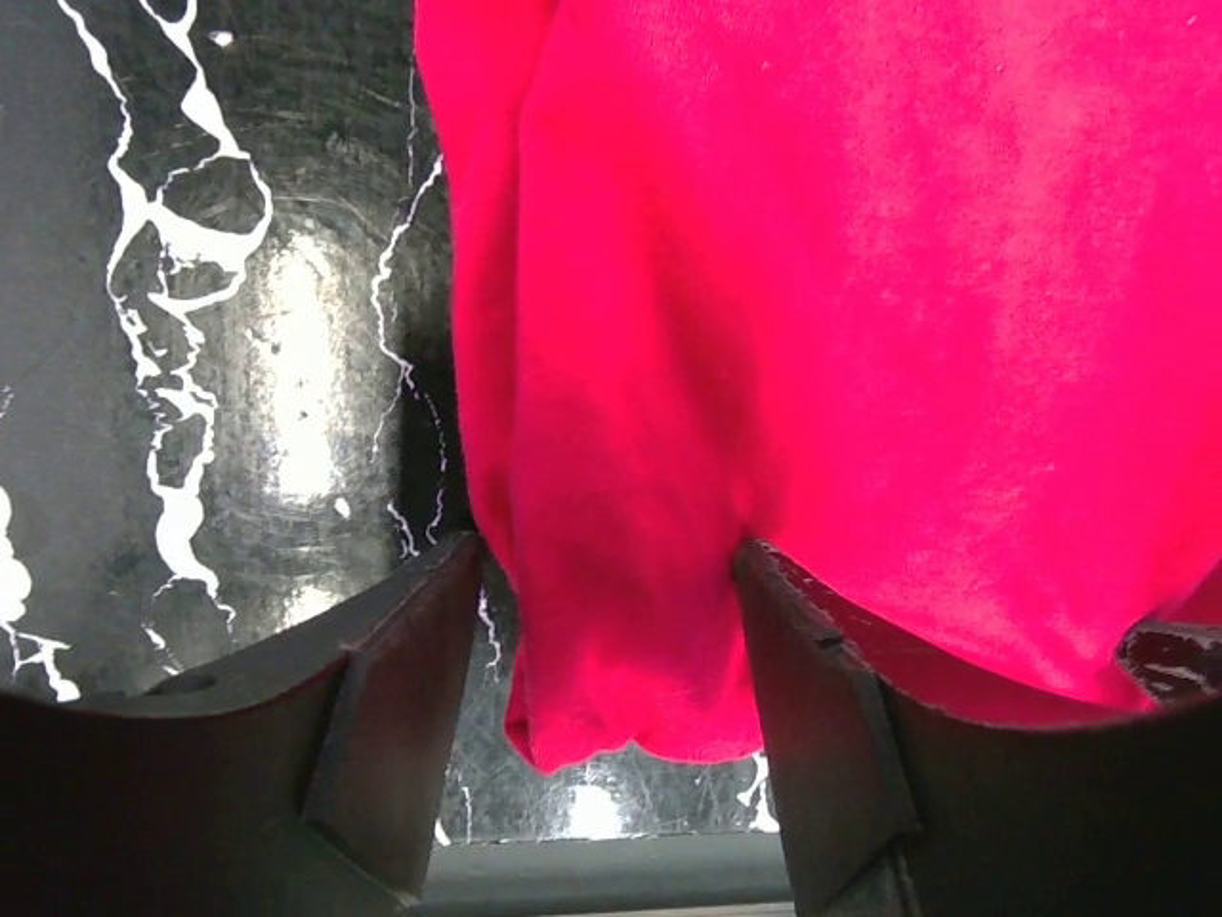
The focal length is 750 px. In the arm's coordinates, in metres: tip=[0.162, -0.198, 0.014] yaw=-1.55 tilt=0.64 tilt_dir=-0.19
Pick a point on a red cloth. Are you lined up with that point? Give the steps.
Red cloth: pixel (846, 281)
Where the gripper would land, going straight down: (604, 562)
Offset right in the picture ≈ 0.043 m
Offset up in the picture ≈ 0.055 m
Picture right, in the arm's axes = (cos(yaw), sin(yaw)) = (cos(-1.55), sin(-1.55)) = (0.021, -1.000)
Picture up, in the arm's axes = (-sin(yaw), cos(yaw)) = (1.000, 0.021)
Move = offset right · picture right + offset up · picture up = 0.043 · (0.021, -1.000) + 0.055 · (1.000, 0.021) = (0.056, -0.042) m
Target = tip + move = (0.162, -0.198) + (0.056, -0.042) = (0.218, -0.240) m
Distance to move = √(0.056² + (-0.042)²) = 0.070 m
Lined up (within 0.02 m)? 0.070 ≥ 0.02, so no
